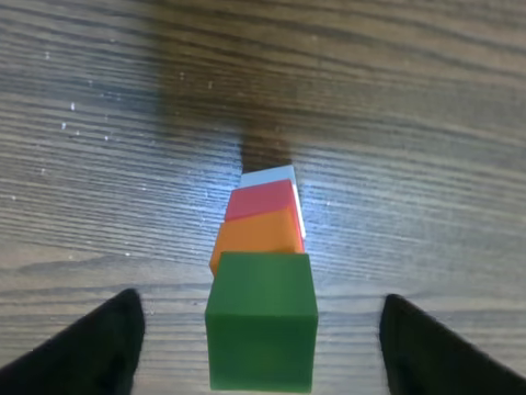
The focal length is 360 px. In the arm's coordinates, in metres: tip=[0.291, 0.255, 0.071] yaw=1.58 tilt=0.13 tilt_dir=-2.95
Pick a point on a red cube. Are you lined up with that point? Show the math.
Red cube: at (263, 202)
Going straight down, the gripper lands at: (260, 311)
Gap right in the picture ≈ -0.001 m
Gap up in the picture ≈ 0.015 m
Picture right, in the arm's axes = (cos(yaw), sin(yaw)) = (cos(1.58), sin(1.58)) = (-0.009, 1.000)
Picture up, in the arm's axes = (-sin(yaw), cos(yaw)) = (-1.000, -0.009)
Move = gap right × picture right + gap up × picture up = -0.001 × (-0.009, 1.000) + 0.015 × (-1.000, -0.009) = (-0.015, -0.001) m
Goal = tip + move = (0.291, 0.255) + (-0.015, -0.001) = (0.276, 0.254) m
Distance to move = √((-0.015)² + (-0.001)²) = 0.015 m
Lined up (within 0.02 m)? 0.015 < 0.02, so yes
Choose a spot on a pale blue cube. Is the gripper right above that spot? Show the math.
Pale blue cube: at (269, 175)
Going straight down, the gripper lands at: (260, 311)
Gap right in the picture ≈ 0.001 m
Gap up in the picture ≈ 0.015 m
Picture right, in the arm's axes = (cos(yaw), sin(yaw)) = (cos(1.58), sin(1.58)) = (-0.009, 1.000)
Picture up, in the arm's axes = (-sin(yaw), cos(yaw)) = (-1.000, -0.009)
Move = gap right × picture right + gap up × picture up = 0.001 × (-0.009, 1.000) + 0.015 × (-1.000, -0.009) = (-0.015, 0.001) m
Goal = tip + move = (0.291, 0.255) + (-0.015, 0.001) = (0.276, 0.256) m
Distance to move = √((-0.015)² + 0.001²) = 0.015 m
Lined up (within 0.02 m)? 0.015 < 0.02, so yes
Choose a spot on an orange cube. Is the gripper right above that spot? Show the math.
Orange cube: at (255, 237)
Going straight down, the gripper lands at: (260, 311)
Gap right in the picture ≈ -0.002 m
Gap up in the picture ≈ 0.012 m
Picture right, in the arm's axes = (cos(yaw), sin(yaw)) = (cos(1.58), sin(1.58)) = (-0.009, 1.000)
Picture up, in the arm's axes = (-sin(yaw), cos(yaw)) = (-1.000, -0.009)
Move = gap right × picture right + gap up × picture up = -0.002 × (-0.009, 1.000) + 0.012 × (-1.000, -0.009) = (-0.012, -0.002) m
Goal = tip + move = (0.291, 0.255) + (-0.012, -0.002) = (0.279, 0.253) m
Distance to move = √((-0.012)² + (-0.002)²) = 0.012 m
Lined up (within 0.02 m)? 0.012 < 0.02, so yes
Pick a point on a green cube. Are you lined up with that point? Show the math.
Green cube: at (263, 318)
Going straight down, the gripper lands at: (260, 311)
Gap right in the picture ≈ 0.001 m
Gap up in the picture ≈ 0.009 m
Picture right, in the arm's axes = (cos(yaw), sin(yaw)) = (cos(1.58), sin(1.58)) = (-0.009, 1.000)
Picture up, in the arm's axes = (-sin(yaw), cos(yaw)) = (-1.000, -0.009)
Move = gap right × picture right + gap up × picture up = 0.001 × (-0.009, 1.000) + 0.009 × (-1.000, -0.009) = (-0.009, 0.001) m
Goal = tip + move = (0.291, 0.255) + (-0.009, 0.001) = (0.282, 0.256) m
Distance to move = √((-0.009)² + 0.001²) = 0.009 m
Lined up (within 0.02 m)? 0.009 < 0.02, so yes
